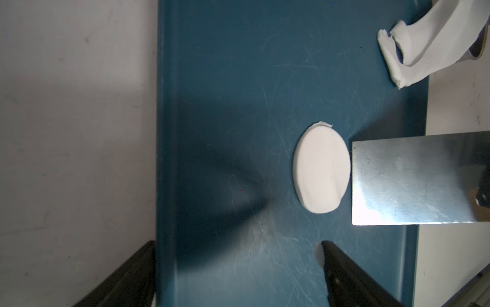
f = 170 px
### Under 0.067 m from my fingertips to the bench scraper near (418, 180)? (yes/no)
No.

